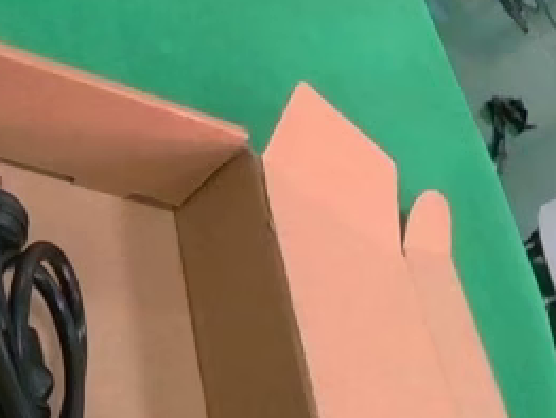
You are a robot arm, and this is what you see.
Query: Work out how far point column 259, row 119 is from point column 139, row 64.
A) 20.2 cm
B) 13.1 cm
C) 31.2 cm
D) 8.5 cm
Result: D
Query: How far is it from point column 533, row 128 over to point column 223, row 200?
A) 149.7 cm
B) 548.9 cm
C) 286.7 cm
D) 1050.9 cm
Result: C
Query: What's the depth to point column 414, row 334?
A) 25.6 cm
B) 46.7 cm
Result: B
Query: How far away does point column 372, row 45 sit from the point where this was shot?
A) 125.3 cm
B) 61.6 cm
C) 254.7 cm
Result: B
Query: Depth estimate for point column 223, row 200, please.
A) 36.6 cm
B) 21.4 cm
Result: A
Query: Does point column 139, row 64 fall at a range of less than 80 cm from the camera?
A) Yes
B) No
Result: A
